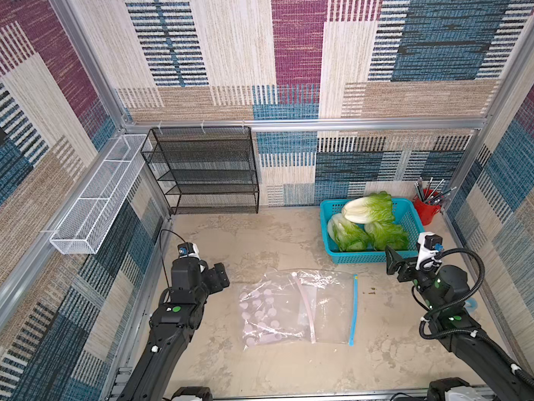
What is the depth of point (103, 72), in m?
0.827
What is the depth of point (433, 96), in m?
0.910
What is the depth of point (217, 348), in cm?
86.9
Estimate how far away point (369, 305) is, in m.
0.955
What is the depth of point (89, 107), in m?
0.811
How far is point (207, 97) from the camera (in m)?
0.895
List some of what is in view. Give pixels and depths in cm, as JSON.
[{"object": "clear blue-zip bag", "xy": [329, 299], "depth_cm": 96.3}, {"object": "clear pink-zip lettuce bag", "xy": [280, 306], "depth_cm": 93.0}, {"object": "black wire shelf rack", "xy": [203, 169], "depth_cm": 111.3}, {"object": "red utensil cup", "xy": [425, 207], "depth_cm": 108.8}]
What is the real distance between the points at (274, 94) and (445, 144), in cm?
63.9
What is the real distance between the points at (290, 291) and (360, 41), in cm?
75.8
